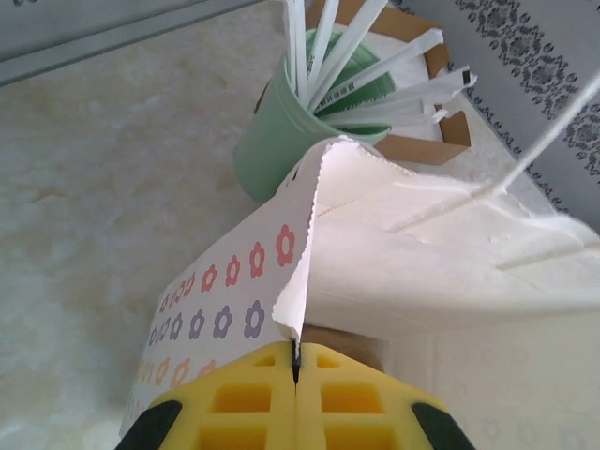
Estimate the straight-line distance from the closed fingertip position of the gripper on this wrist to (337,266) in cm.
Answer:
13.3

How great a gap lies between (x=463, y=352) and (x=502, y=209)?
156 mm

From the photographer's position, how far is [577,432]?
0.191 m

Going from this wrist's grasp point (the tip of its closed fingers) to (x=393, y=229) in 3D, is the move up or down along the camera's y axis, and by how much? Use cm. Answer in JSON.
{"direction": "up", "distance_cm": 3.4}

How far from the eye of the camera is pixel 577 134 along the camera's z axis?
0.603 m

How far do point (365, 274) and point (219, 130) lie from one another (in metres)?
0.266

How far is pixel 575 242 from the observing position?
0.544 feet

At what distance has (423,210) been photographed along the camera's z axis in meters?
0.162

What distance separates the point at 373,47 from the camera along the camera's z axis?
1.764ft

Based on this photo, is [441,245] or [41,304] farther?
[41,304]

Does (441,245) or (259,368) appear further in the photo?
(441,245)

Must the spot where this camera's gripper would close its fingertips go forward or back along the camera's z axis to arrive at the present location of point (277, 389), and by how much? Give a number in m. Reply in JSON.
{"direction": "back", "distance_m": 0.025}

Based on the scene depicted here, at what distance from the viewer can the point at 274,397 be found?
0.216 ft

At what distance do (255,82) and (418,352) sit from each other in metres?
0.355

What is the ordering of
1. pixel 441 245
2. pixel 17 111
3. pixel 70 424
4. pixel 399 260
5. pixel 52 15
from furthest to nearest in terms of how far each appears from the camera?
pixel 52 15, pixel 17 111, pixel 70 424, pixel 399 260, pixel 441 245

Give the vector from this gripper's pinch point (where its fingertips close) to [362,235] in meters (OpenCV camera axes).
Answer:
(0.034, -0.030, 0.094)

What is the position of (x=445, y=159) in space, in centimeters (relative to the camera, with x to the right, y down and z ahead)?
(21.4, -9.6, 51.6)

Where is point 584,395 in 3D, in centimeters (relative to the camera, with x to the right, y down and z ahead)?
(15.4, 8.9, 19.4)

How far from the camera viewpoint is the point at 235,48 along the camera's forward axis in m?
0.461

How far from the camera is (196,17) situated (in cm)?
46.4

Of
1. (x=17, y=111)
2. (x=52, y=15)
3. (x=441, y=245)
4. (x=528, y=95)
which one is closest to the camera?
(x=441, y=245)

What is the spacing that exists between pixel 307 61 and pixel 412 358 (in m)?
0.269

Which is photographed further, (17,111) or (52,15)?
(52,15)

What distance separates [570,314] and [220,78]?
407 mm

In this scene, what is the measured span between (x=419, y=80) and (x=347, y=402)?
1.891ft

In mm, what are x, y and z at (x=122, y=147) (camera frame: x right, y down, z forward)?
(-173, -81, 369)

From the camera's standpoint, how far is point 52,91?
0.359m
